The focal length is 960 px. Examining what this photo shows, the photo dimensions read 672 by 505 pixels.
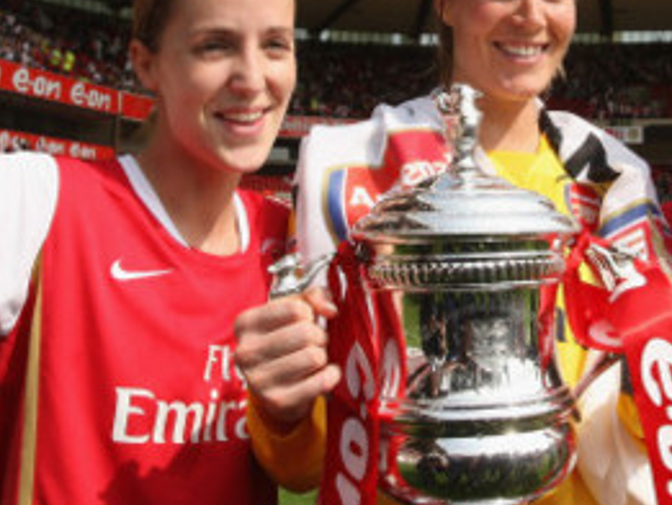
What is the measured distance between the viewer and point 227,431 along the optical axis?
5.25 feet

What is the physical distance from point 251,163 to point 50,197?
0.32 m

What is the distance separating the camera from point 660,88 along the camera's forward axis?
3356 cm

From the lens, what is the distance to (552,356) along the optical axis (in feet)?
4.30

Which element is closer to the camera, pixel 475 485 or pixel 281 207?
pixel 475 485

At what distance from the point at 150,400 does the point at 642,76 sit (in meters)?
35.2

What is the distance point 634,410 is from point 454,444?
0.39 metres

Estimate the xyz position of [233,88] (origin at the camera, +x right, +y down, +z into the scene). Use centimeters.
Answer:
(-16, -26, 155)

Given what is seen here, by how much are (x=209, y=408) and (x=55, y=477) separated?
0.78 ft

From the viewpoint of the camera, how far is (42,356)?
161 cm

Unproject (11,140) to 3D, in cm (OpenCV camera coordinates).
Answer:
(-730, -265, 2392)

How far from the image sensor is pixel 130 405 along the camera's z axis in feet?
5.20

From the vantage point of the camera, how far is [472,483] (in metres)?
1.16

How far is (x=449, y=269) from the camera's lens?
1.14 m

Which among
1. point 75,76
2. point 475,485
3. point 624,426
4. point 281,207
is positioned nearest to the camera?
point 475,485

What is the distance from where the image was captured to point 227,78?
61.4 inches

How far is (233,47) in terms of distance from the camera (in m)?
1.57

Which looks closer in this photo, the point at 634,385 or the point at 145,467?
the point at 634,385

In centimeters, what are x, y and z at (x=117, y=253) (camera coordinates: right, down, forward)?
(-34, 0, 165)

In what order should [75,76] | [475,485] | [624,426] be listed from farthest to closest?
[75,76]
[624,426]
[475,485]

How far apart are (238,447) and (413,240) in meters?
0.62

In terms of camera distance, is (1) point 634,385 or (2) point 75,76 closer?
(1) point 634,385

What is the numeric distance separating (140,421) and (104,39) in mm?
30971
